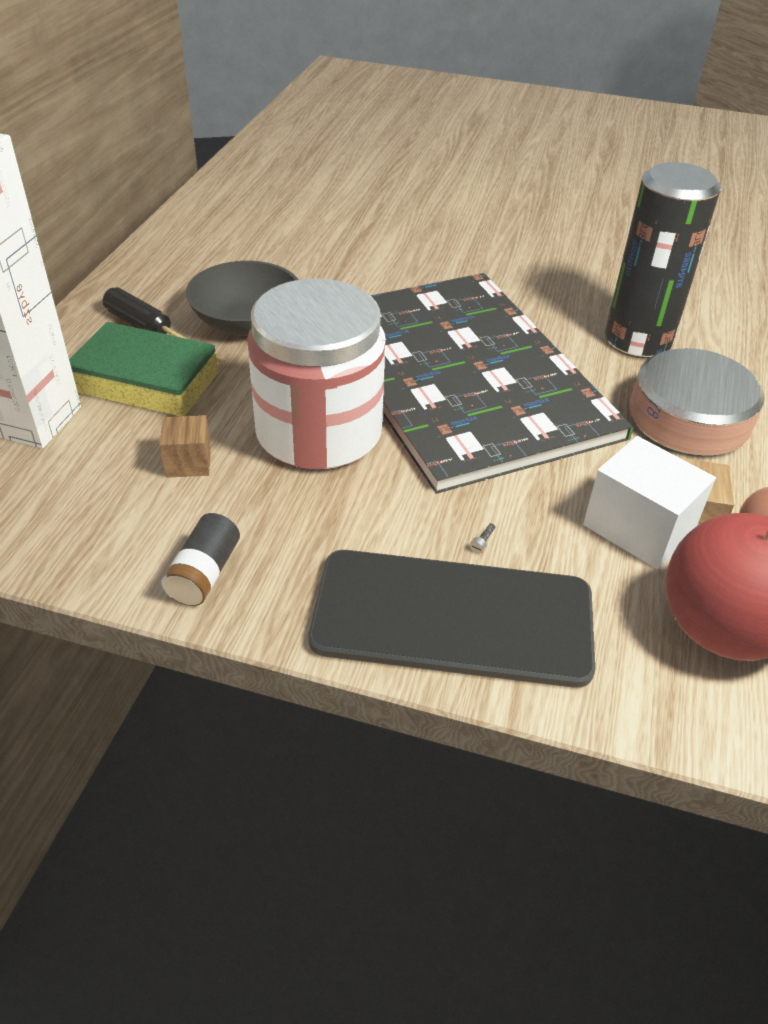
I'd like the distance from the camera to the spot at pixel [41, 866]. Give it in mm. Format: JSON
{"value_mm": 1328}

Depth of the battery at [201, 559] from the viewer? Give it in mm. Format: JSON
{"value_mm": 491}

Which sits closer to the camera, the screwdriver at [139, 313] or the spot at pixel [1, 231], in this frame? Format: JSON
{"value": "spot at pixel [1, 231]"}

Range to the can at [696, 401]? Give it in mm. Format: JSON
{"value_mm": 591}

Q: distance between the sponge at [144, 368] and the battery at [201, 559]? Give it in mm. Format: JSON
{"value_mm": 187}

